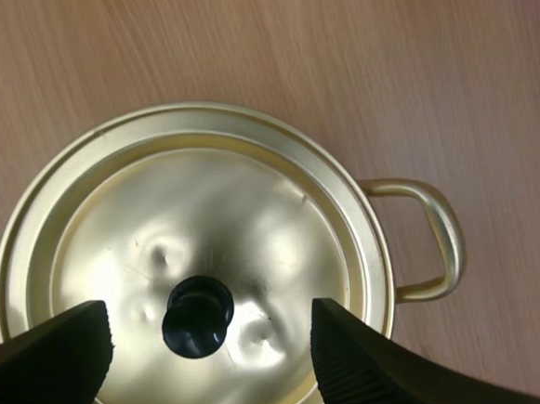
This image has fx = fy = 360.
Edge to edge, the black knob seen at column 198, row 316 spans 2.4cm.
